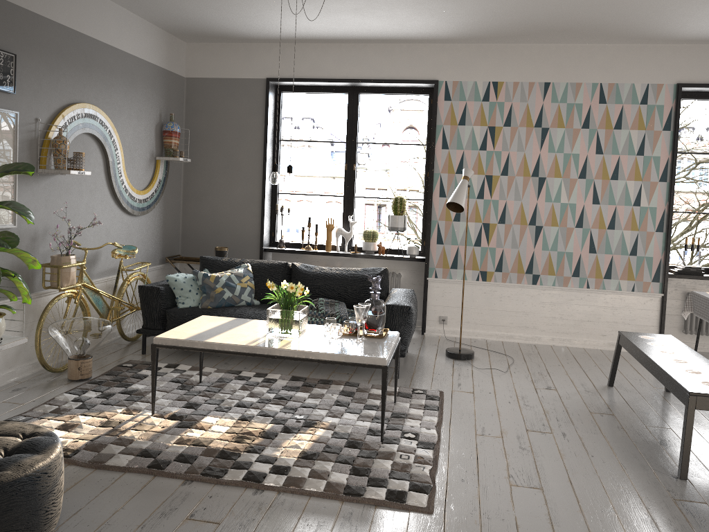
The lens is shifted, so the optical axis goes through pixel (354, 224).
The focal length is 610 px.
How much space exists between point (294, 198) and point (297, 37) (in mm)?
32411

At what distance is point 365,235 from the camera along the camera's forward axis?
654 cm

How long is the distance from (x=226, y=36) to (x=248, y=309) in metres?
2.94

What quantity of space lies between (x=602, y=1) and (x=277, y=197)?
377 centimetres

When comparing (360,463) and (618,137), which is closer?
(360,463)

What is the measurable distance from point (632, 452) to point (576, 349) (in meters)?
2.51

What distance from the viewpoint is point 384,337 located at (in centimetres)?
399

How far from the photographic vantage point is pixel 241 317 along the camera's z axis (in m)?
5.03

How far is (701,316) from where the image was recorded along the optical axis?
183 inches

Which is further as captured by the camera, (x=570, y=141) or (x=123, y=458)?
(x=570, y=141)

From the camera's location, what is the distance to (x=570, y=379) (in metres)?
4.99

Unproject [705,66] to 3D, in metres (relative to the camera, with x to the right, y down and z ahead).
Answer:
(3.34, -1.50, 5.83)

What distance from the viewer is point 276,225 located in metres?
6.86

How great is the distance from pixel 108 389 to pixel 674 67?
5.69 m

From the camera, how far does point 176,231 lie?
6.75 m

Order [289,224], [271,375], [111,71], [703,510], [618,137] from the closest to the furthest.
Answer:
[703,510] < [271,375] < [111,71] < [618,137] < [289,224]

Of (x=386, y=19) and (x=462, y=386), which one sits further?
(x=386, y=19)

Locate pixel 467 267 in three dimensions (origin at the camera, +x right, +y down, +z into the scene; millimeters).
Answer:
(1165, 441, 6304)

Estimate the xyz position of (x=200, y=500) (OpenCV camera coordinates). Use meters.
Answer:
(-0.71, 1.27, 2.81)

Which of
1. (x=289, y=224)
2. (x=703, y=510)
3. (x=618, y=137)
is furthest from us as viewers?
(x=289, y=224)

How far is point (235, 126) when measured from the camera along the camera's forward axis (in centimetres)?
667

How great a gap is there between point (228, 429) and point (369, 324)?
1090 millimetres

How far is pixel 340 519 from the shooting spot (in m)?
2.71
